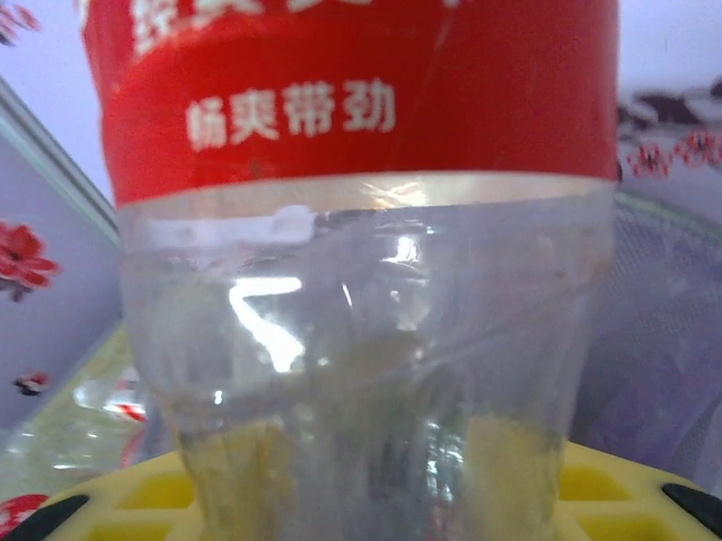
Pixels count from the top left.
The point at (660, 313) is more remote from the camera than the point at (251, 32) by 99 mm.
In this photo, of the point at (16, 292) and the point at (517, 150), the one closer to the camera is the point at (517, 150).
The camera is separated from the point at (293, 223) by 129 mm.
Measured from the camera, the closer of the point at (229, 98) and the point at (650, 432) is the point at (229, 98).
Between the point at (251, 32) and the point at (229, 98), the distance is 16 mm.
